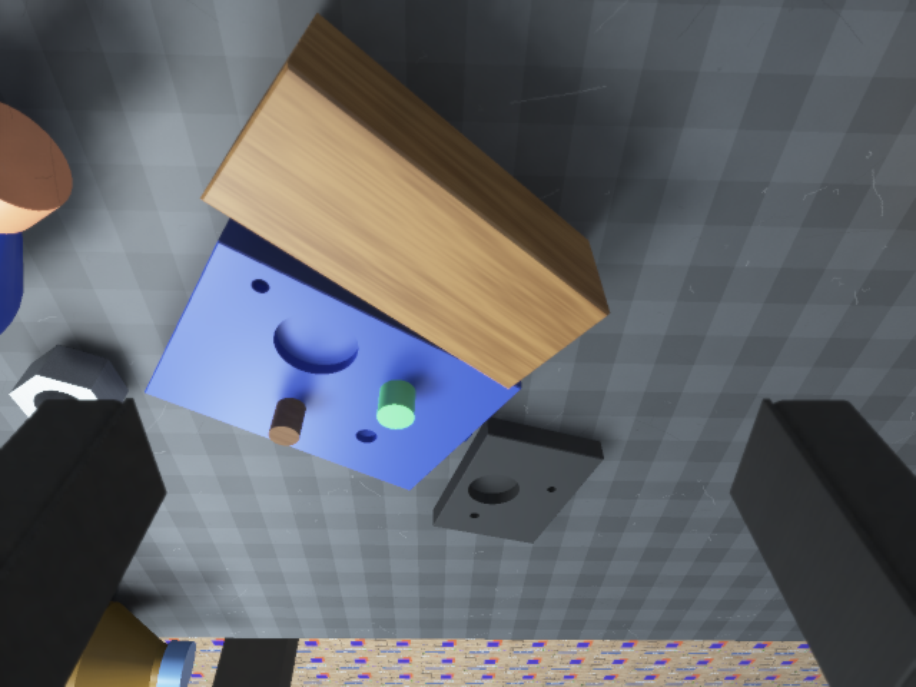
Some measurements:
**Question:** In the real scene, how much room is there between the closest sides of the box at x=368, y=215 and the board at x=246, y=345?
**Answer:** Approximately 0.5 inches

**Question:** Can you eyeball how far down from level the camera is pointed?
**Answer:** Approximately 47°

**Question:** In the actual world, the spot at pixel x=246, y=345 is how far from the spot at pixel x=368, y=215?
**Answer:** Approximately 3.4 inches

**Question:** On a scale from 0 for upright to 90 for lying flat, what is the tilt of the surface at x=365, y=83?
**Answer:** Approximately 0°

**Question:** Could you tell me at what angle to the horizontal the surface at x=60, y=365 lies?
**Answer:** Approximately 90°

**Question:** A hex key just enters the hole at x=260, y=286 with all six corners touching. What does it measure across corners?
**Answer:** Approximately 0.2 inches

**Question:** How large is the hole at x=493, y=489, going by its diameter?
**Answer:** Approximately 1.0 inches

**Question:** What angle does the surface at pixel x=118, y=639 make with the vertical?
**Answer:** Approximately 10°

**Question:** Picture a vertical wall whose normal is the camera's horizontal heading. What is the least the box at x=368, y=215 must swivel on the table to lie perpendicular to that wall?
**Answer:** Approximately 49°

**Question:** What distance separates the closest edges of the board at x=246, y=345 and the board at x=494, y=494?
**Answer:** Approximately 0.5 inches

